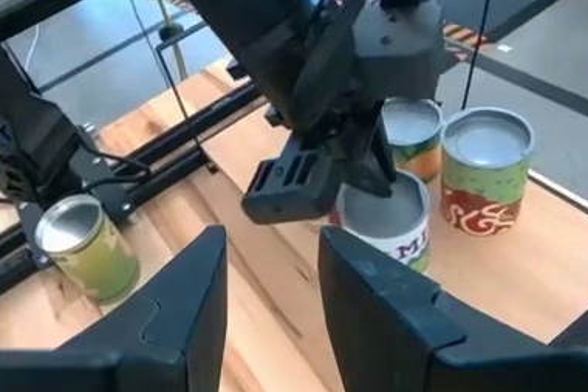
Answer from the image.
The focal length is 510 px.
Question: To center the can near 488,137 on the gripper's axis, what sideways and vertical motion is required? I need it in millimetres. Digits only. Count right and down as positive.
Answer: [185, 63]

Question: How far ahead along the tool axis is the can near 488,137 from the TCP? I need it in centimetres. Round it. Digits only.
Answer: 27

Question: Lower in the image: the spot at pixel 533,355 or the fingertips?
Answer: the spot at pixel 533,355

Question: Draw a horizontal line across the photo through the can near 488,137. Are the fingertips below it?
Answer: yes

